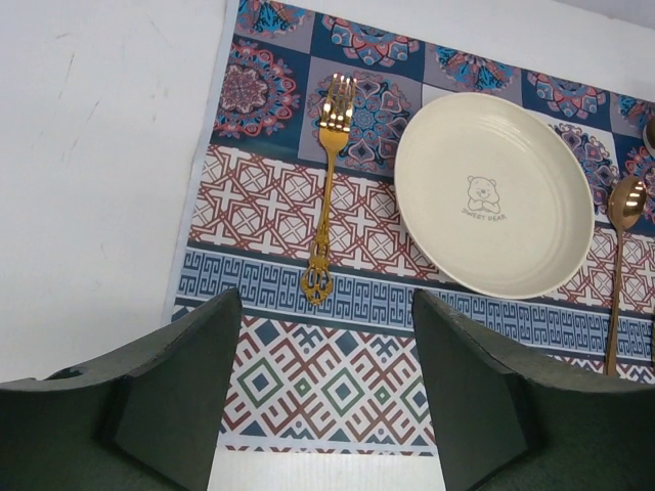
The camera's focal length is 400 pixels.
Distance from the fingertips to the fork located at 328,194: 8.0 inches.
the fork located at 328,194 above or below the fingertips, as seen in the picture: Above.
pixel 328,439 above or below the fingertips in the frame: Below.
